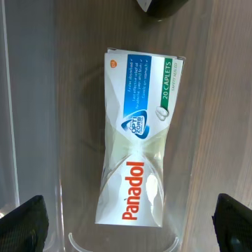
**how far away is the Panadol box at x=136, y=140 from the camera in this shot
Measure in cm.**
14.5 centimetres

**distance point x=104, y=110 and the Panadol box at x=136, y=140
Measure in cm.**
4.8 centimetres

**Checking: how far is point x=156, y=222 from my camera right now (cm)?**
16.7 centimetres

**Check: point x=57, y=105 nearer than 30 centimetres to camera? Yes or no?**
yes

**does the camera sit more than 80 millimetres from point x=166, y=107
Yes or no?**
yes

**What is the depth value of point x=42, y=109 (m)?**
0.181 metres

